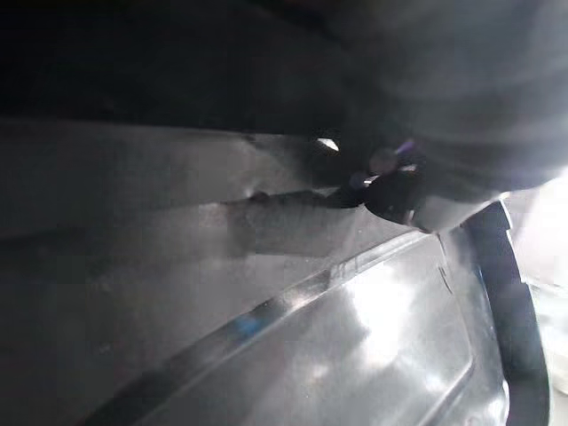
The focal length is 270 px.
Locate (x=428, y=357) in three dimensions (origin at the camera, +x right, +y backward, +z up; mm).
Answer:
(67, -135, -67)

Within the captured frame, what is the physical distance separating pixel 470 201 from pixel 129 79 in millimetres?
106

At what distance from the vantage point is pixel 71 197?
0.209 feet

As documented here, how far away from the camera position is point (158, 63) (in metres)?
0.069

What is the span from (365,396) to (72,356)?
100mm

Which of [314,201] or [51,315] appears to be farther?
[314,201]

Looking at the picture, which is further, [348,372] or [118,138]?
[348,372]

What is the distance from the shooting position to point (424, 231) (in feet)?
0.347

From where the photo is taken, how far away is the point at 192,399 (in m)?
0.073

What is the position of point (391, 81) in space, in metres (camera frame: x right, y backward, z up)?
(0.023, -0.063, 0.033)

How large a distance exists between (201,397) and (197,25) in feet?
0.308

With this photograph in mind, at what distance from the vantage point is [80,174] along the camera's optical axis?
0.212 ft

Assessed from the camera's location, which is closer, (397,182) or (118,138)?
(118,138)

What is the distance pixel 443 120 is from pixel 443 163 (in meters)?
0.017

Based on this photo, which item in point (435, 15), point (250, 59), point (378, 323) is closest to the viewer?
point (435, 15)

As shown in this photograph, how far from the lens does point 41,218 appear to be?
60 mm

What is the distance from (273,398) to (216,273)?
4.3 cm

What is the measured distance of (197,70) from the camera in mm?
72

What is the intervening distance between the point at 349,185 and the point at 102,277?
0.090 m

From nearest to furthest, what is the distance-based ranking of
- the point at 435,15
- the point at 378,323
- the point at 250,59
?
the point at 435,15 → the point at 250,59 → the point at 378,323

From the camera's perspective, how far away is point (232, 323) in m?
0.085

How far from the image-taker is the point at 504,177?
76mm

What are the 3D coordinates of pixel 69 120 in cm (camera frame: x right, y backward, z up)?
(-5.2, -6.2, 2.3)
